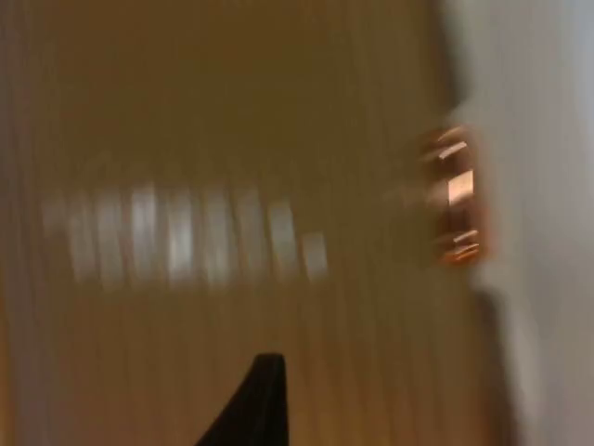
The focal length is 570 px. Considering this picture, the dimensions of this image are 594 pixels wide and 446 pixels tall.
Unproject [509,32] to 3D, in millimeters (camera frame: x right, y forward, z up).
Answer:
(82, 225, 79)

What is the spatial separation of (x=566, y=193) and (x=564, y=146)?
0.021 metres

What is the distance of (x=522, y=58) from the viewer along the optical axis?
0.751 feet

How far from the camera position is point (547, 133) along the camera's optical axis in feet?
0.774

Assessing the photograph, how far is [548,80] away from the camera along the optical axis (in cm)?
24.1

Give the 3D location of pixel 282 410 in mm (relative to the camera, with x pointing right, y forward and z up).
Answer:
(-3, 103, -32)

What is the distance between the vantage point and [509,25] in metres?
0.226

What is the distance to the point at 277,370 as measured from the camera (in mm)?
109

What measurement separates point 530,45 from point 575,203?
0.222 ft

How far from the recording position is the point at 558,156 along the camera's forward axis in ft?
0.783

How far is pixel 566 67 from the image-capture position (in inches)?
10.01

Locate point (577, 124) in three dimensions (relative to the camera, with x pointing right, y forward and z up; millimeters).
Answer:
(122, 252, 48)

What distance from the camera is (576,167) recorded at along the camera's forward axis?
245 millimetres

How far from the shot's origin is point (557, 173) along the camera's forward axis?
0.237 m
